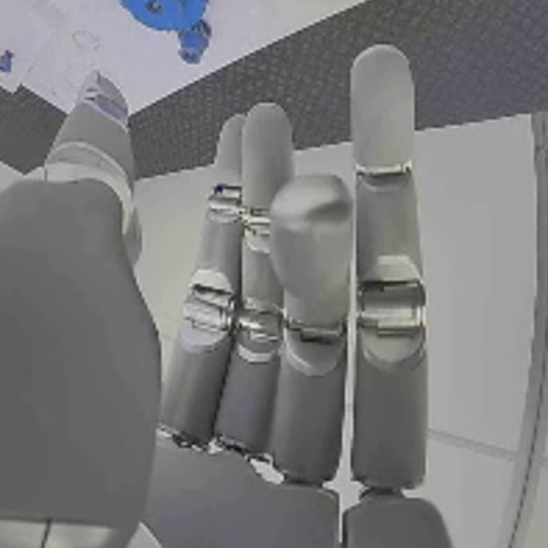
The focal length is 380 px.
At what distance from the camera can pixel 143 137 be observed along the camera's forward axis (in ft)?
1.29

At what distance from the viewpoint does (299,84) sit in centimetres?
27.9

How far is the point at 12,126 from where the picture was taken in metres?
0.42

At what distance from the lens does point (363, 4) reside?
0.650ft

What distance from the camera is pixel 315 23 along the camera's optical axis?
21.7 cm

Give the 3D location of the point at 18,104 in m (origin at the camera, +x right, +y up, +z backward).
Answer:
(-0.300, 0.165, -0.358)

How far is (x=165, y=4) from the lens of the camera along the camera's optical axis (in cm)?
18.4

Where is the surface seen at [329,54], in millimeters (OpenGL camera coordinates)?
(43, 116, -242)

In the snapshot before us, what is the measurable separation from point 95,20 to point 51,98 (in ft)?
0.49

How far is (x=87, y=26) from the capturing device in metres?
0.23

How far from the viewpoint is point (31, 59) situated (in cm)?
25.2

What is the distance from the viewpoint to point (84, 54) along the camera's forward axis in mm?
261

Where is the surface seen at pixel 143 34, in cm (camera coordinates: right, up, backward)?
(-8.8, 13.9, -23.8)
